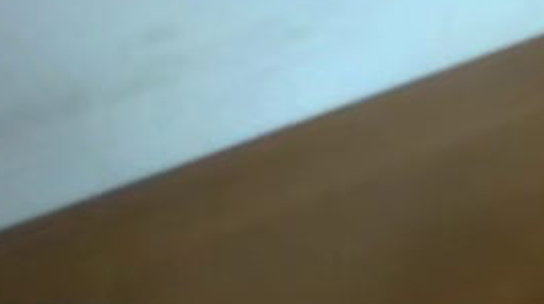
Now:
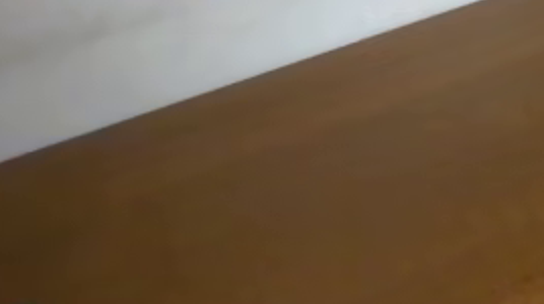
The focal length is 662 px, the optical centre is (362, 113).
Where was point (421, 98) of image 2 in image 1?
[406, 165]
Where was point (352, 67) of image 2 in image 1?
[335, 134]
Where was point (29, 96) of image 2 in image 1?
[5, 170]
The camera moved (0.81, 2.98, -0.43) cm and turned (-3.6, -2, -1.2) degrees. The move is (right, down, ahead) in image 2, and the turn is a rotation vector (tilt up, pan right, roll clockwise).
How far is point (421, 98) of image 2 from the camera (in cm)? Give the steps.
Match in image 1: (406, 165)
Lens distortion: small
With the camera's turn undone = (406, 165) rotated by (3.6, 2, 1.2) degrees = (428, 125)
Shift in y = 125 − 98 = 27 px
Pixels from centre = 125 − 113 = 12 px
Depth = (focal length × move down − pixels from centre × move ahead) ÷ shift = (662 × 2.98 − 12 × (-0.43)) ÷ 27 = (1972.76 − (-5.16)) ÷ 27 = 1977.92 ÷ 27 = 73.3 cm
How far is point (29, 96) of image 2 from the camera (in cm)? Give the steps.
Match in image 1: (5, 170)
Lens distortion: small
With the camera's turn undone = (5, 170) rotated by (3.6, 2, 1.2) degrees = (35, 121)
Shift in y = 121 − 96 = 25 px
Pixels from centre = 121 − 113 = 8 px
Depth = (focal length × move down − pixels from centre × move ahead) ÷ shift = (662 × 2.98 − 8 × (-0.43)) ÷ 25 = (1972.76 − (-3.44)) ÷ 25 = 1976.2 ÷ 25 = 79.0 cm
